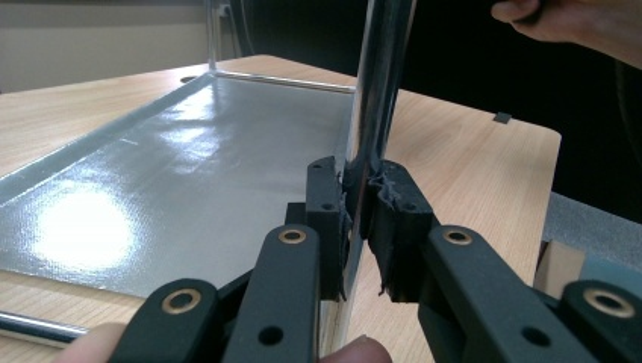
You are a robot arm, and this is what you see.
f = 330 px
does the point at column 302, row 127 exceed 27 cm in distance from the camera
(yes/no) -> yes
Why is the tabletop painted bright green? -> It isn't green; it's light wood-coloured.
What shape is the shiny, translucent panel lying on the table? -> The panel is flat and rectangular.
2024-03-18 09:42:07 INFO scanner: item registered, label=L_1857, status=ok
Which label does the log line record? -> L_1857
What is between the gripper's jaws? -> A shiny metal post
